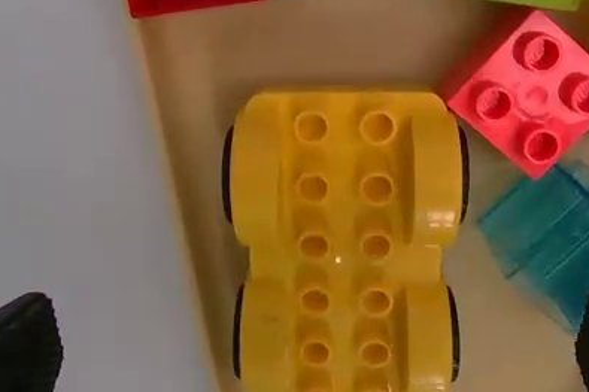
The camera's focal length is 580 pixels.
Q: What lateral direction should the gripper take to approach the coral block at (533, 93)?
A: right
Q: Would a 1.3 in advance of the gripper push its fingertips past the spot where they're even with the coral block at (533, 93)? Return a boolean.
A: False
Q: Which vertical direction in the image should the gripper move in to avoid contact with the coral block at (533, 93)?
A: down
